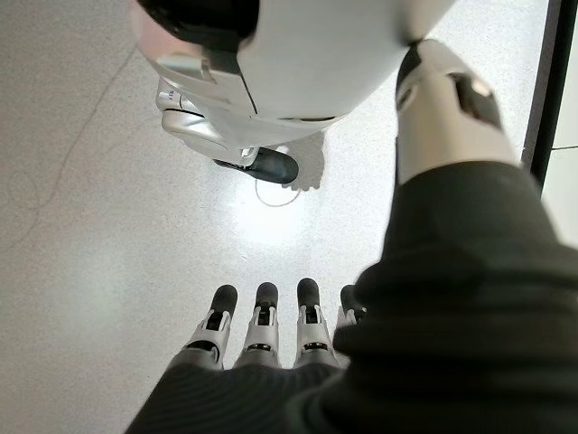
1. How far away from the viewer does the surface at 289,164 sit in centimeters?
50.8
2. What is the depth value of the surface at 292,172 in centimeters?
51.2
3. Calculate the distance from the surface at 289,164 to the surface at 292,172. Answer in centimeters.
1.6
